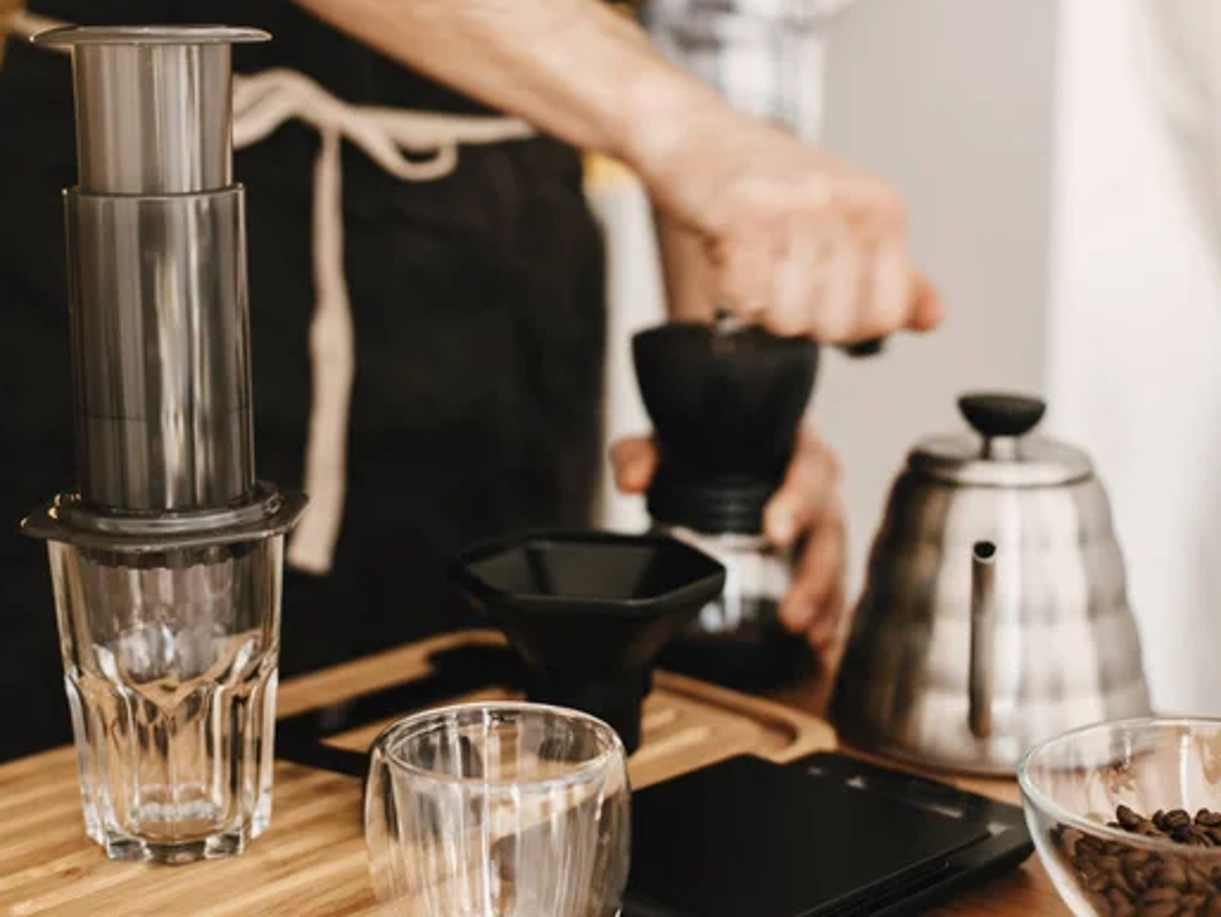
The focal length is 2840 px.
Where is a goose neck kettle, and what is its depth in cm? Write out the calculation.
Pixel: (991, 599)
Edges: (953, 770), (1039, 400)
Apparent size = sqrt((1039 - 953)^2 + (770 - 400)^2) = 380 px
Real size ≈ 16.3 cm
Depth = focal length * real size / apparent size = 2840 * 16.3 / 380 = 121.8 cm
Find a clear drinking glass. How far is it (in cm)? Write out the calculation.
Pixel: (172, 692)
Edges: (165, 552), (179, 861)
Apparent size = sqrt((179 - 165)^2 + (861 - 552)^2) = 309 px
Real size ≈ 12.0 cm
Depth = focal length * real size / apparent size = 2840 * 12.0 / 309 = 110.3 cm
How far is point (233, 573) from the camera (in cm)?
109.3
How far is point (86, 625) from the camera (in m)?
1.094
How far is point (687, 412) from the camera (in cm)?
131.0
